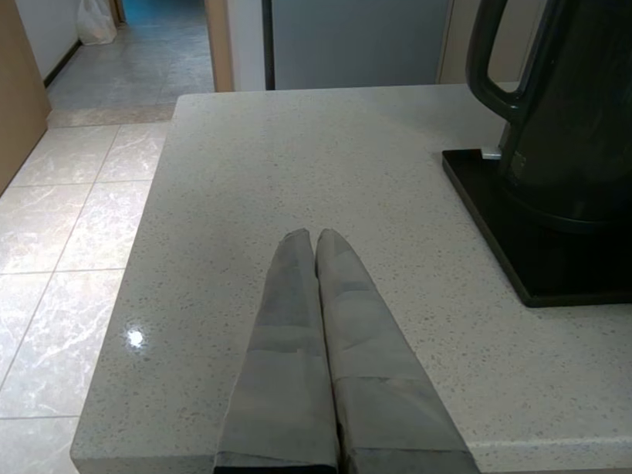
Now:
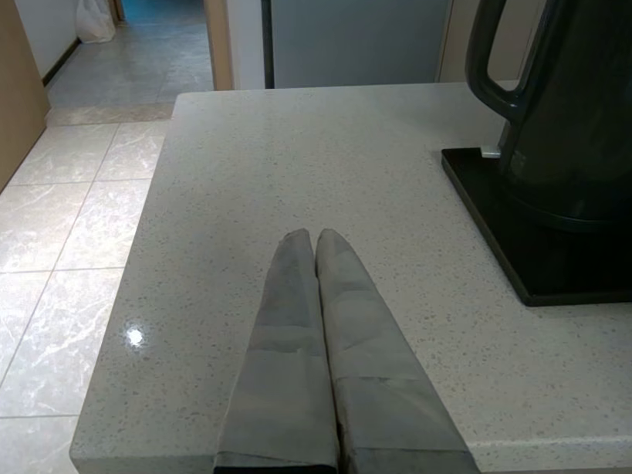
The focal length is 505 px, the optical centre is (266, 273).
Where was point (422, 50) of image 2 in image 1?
[422, 52]
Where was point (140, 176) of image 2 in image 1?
[140, 177]
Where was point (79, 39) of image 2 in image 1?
[80, 41]
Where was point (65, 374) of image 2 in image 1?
[65, 375]
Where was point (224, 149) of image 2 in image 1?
[225, 150]
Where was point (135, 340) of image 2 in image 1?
[136, 341]
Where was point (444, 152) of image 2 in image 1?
[444, 153]
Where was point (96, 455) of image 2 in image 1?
[96, 456]
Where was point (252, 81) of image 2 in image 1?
[253, 82]
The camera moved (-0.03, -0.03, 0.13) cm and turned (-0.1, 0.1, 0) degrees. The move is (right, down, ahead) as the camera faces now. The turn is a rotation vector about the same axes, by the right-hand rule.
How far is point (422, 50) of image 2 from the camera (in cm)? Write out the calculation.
In image 1: (422, 52)
Lens distortion: small
With the camera's turn undone = (422, 52) rotated by (0.1, -0.1, 0) degrees = (421, 51)
Parallax in x = 421 − 422 = -1 px, too small to triangulate
Estimated depth ≈ 161.1 cm
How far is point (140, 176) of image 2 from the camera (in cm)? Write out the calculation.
In image 1: (140, 177)
Lens distortion: small
With the camera's turn undone = (140, 177) rotated by (0.1, -0.1, 0) degrees = (139, 176)
Parallax in x = 139 − 140 = -1 px, too small to triangulate
Estimated depth ≈ 226.0 cm
